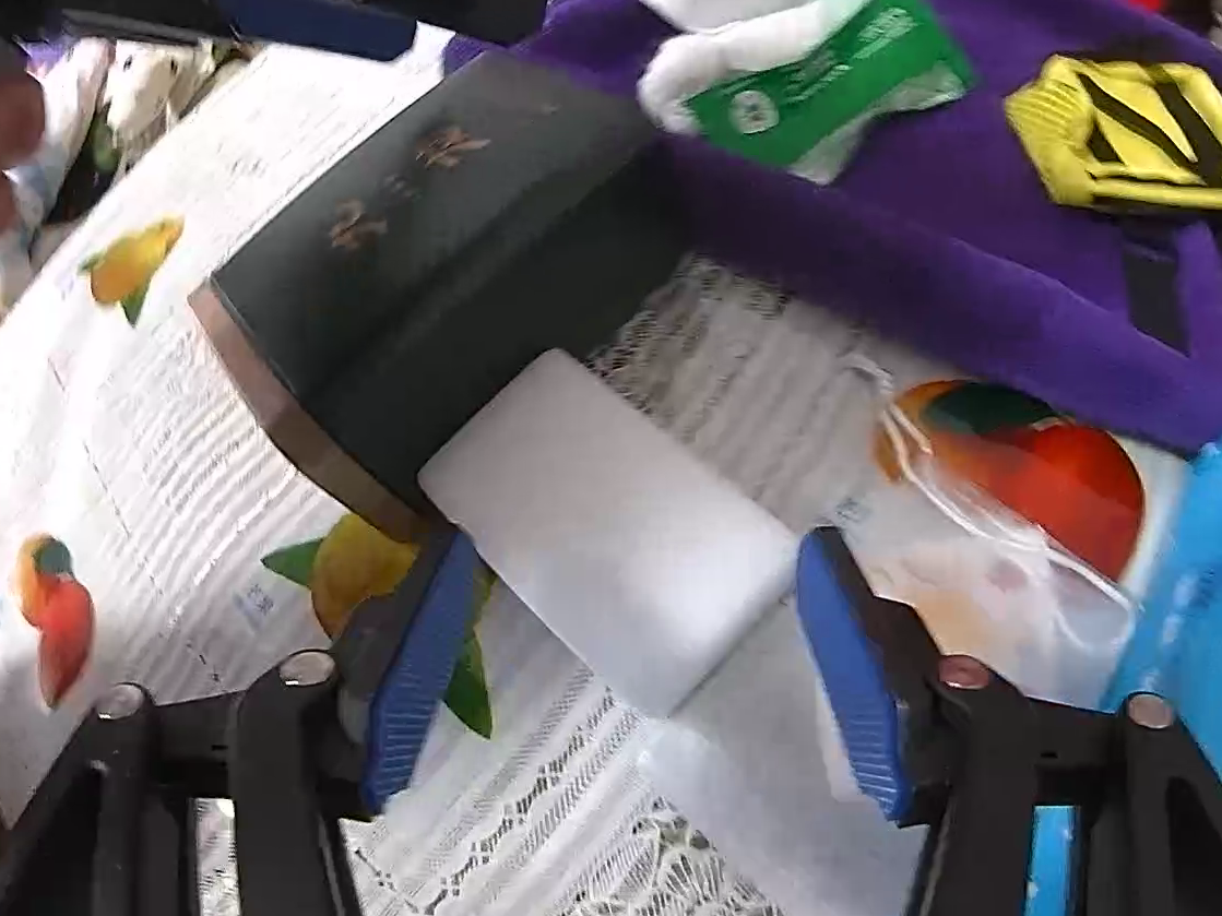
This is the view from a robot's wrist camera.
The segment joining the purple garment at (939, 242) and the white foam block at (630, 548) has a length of 4.2 inches.
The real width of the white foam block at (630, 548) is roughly 1.9 inches.
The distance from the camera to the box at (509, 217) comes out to 5.9 inches.
